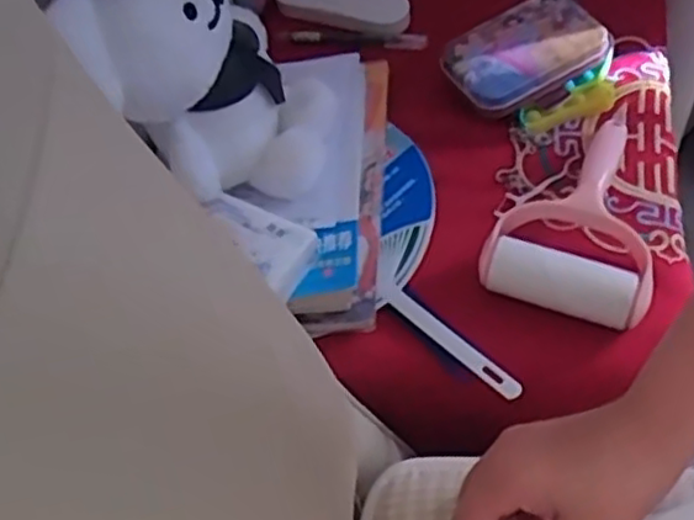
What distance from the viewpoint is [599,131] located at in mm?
641

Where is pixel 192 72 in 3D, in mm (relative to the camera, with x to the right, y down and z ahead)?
(-100, -122, 526)

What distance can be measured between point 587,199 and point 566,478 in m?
0.249

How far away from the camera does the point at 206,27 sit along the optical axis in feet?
1.693

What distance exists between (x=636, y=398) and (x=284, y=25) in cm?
52.3

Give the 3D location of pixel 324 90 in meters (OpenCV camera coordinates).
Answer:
(-0.017, -0.133, 0.631)

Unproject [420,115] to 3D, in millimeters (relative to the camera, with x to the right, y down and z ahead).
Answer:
(64, -126, 693)

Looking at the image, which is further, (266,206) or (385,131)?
(385,131)

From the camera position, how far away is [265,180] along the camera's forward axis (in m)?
0.601

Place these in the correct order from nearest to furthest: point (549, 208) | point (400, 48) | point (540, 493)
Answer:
point (540, 493) → point (549, 208) → point (400, 48)

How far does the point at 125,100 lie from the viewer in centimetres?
50.5

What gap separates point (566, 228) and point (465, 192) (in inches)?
3.78

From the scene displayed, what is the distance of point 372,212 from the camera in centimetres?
63.4

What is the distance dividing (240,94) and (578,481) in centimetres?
33.6

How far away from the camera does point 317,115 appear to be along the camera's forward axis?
61.1 cm

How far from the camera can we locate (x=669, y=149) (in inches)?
25.63

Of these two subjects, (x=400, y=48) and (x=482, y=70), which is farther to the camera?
(x=400, y=48)

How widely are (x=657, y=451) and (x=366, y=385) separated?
239 mm

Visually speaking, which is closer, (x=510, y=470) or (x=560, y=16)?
(x=510, y=470)

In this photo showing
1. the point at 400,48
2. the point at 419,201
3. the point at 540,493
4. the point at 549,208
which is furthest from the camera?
the point at 400,48

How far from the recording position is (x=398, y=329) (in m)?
0.581

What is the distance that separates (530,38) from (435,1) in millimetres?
119

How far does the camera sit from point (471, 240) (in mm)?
619
